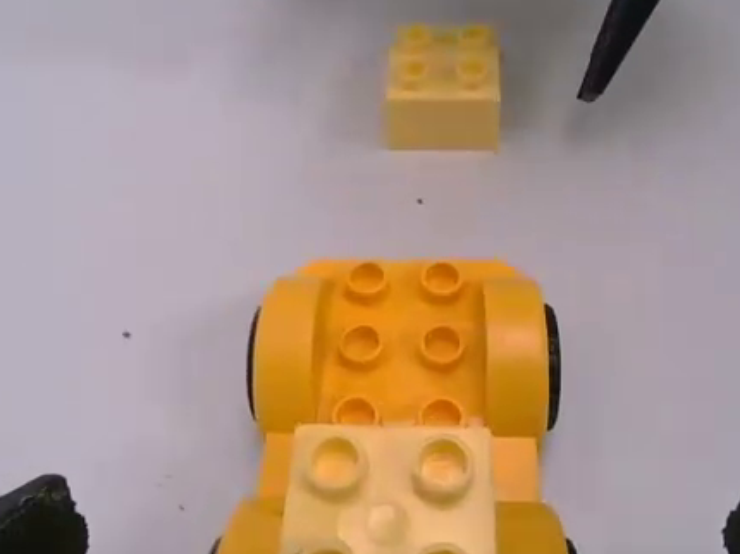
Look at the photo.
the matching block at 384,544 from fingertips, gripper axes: left by 0.2 cm; down by 0.5 cm; back by 0.0 cm
